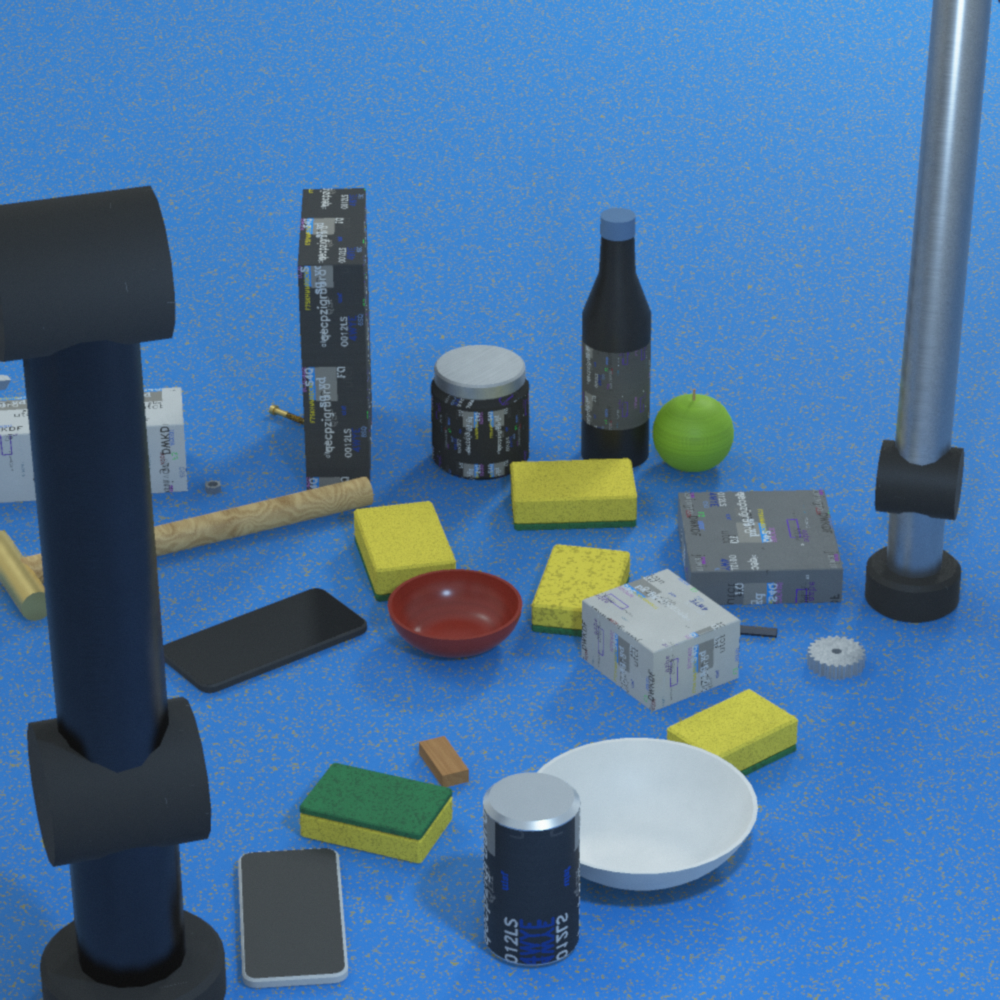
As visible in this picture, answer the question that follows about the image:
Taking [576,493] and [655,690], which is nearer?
[655,690]

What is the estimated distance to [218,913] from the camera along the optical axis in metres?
2.29

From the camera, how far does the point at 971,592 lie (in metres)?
2.66

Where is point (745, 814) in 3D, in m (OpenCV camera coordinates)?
(0.176, 0.226, 2.333)

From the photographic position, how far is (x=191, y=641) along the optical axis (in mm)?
2588

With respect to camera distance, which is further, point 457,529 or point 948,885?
point 457,529

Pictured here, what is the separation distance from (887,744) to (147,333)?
0.78 meters

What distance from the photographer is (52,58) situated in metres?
3.67

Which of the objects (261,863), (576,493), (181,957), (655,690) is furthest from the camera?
(576,493)

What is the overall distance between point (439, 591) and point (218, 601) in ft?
0.60

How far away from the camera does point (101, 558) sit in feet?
6.58

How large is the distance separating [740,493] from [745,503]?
0.68 inches

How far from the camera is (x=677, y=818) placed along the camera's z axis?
2.38m

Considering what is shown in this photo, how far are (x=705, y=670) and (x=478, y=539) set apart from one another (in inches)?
11.66

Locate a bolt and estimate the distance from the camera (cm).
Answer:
(285,414), 292.1 cm

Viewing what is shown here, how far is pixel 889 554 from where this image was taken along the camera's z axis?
2.62 m

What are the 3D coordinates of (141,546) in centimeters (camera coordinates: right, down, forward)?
(-22.3, 2.9, 202.0)

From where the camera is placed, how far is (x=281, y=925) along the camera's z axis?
7.434 ft

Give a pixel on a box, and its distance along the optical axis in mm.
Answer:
[760,547], 2661 mm
